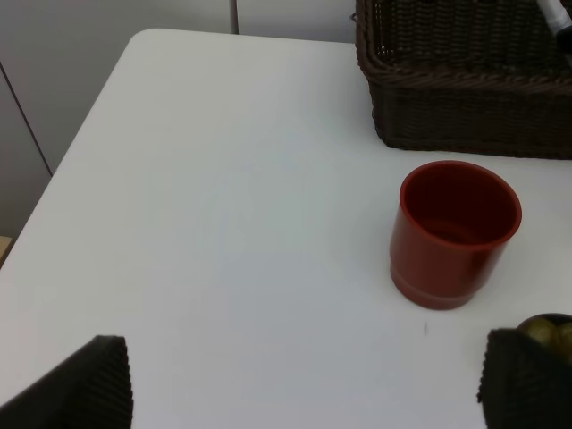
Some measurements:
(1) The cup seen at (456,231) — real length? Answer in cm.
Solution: It's 11.0 cm long.
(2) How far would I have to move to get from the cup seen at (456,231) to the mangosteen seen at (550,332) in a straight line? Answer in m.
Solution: 0.113 m or so.
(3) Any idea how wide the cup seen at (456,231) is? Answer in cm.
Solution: Just about 7.4 cm.
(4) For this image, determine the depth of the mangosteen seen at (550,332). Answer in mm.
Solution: Around 344 mm.
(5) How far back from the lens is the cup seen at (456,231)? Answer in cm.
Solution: The depth is 43.4 cm.
